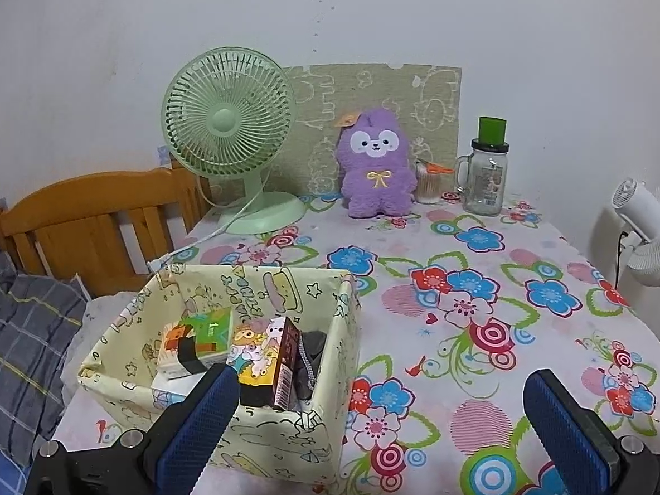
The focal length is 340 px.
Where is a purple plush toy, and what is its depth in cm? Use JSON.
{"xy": [380, 182], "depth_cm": 60.4}
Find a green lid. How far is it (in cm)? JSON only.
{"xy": [491, 129], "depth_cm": 56.7}
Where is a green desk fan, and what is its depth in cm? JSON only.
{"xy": [228, 106], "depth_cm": 42.5}
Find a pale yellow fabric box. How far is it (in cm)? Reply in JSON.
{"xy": [296, 449], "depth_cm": 18.2}
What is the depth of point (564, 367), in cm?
31.5
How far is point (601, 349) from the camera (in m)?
0.331
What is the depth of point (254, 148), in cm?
48.1
